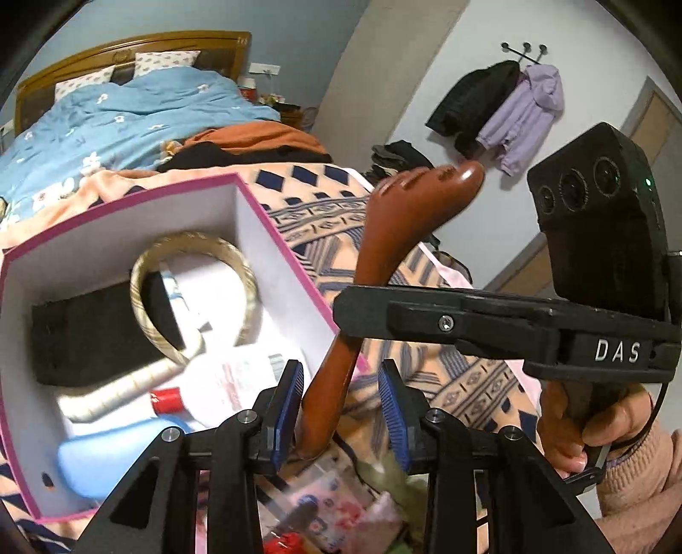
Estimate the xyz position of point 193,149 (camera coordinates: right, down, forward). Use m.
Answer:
(-0.338, -0.335, 0.458)

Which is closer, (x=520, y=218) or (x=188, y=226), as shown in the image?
(x=188, y=226)

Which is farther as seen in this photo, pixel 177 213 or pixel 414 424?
pixel 177 213

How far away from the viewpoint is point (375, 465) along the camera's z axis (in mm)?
211

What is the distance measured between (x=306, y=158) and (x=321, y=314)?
0.56 meters

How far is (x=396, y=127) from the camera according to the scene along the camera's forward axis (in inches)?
57.47

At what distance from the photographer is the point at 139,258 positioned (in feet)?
0.69

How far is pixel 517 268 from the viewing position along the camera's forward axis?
1.21 metres

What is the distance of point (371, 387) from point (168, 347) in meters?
0.20

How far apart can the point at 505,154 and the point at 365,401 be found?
1.38 m

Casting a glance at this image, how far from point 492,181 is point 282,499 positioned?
5.015 ft

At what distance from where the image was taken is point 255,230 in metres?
0.23

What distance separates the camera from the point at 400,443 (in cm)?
7.3

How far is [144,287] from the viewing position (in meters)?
0.21

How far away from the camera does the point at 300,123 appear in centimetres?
193.0

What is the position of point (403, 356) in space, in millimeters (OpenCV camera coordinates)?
(73, 71, 302)

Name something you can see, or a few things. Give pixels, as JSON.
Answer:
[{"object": "woven ring", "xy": [194, 295]}]

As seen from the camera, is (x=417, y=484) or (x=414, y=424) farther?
(x=417, y=484)
